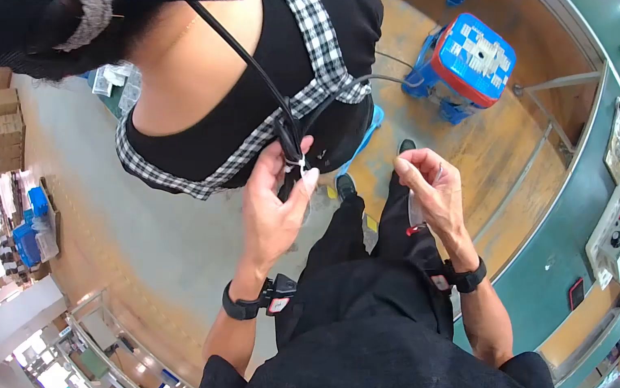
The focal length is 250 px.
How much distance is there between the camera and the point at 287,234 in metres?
0.258

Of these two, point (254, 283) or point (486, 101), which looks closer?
point (254, 283)

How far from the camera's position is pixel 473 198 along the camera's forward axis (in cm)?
122.1

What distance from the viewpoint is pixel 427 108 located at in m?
1.129

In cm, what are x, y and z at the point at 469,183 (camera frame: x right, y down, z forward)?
(89.6, -5.8, 120.1)

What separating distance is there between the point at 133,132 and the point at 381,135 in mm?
1200

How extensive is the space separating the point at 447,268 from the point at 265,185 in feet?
0.995

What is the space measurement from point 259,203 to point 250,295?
0.118 meters

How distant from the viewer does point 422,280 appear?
38.7 cm

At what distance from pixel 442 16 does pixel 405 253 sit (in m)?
1.360

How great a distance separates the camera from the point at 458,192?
11.09 inches

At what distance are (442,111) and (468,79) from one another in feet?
1.572

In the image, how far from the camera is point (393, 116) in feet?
3.935

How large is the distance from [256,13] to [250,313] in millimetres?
329

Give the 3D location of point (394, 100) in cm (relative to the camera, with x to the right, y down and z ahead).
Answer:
(43.9, -48.6, 117.6)

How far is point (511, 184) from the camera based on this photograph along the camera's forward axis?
1.171 metres

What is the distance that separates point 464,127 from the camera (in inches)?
43.77

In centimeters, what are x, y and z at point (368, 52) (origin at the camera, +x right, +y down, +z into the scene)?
(6.8, -16.5, 25.1)

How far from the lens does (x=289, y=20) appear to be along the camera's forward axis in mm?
175
